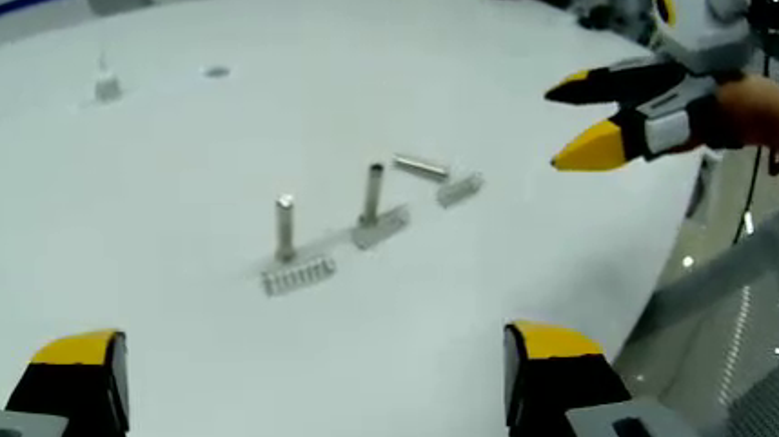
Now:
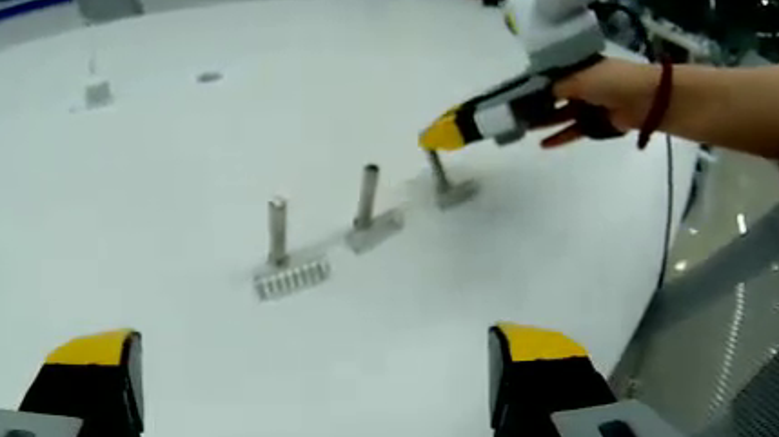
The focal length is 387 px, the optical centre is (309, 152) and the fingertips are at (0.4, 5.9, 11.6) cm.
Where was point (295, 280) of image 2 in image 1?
[301, 277]
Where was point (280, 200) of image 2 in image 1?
[287, 200]
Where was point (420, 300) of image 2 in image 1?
[424, 296]
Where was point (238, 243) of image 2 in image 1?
[243, 241]
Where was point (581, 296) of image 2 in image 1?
[583, 294]
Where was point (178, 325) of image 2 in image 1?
[182, 323]
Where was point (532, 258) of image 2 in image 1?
[535, 255]
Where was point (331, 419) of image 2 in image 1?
[333, 412]
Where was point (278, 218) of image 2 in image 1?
[285, 216]
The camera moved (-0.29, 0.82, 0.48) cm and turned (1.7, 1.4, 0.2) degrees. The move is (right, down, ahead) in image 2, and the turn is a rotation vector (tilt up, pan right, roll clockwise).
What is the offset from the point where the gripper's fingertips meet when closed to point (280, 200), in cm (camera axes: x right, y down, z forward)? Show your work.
Same point in image 1: (287, 200)
Lens distortion: small
With the camera's turn undone = (287, 200) rotated by (-1.7, -1.4, -0.2) degrees = (278, 212)
Shift in y = 212 - 200 = 12 px
Pixels from centre = 212 - 152 = 60 px
Depth = (focal length * move down - pixels from centre * move ahead) / shift = (387 * 0.82 - 60 * 0.48) / 12 = (317.34 - 28.8) / 12 = 288.54 / 12 = 24.0 cm
Right of the camera = (x - centre x) * depth / focal length = (280 - 309) * 24.0 / 387 = -1.8 cm
Down from the camera = (y - centre y) * depth / focal length = (200 - 152) * 24.0 / 387 = 3.0 cm
From the fingertips = (right, down, depth) - fingertips = (-1.8, 3.0, 24.0) - (0.4, 5.9, 11.6) = (-2.2, -2.9, 12.4) cm
Would the fingertips close on that exact spot? no
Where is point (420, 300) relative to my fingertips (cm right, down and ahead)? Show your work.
Same point in image 1: (424, 296)
Lens distortion: small
With the camera's turn undone = (424, 296) rotated by (-1.7, -1.4, -0.2) degrees = (416, 308)
Shift in y = 308 - 300 = 8 px, too small to triangulate
Estimated depth ≈ 25.1 cm
Right of the camera ≈ 7.8 cm
Down from the camera ≈ 10.4 cm
From the fingertips = (right, down, depth) - fingertips = (7.8, 10.4, 25.1) - (0.4, 5.9, 11.6) = (7.4, 4.5, 13.5) cm
Would the fingertips close on that exact spot? no
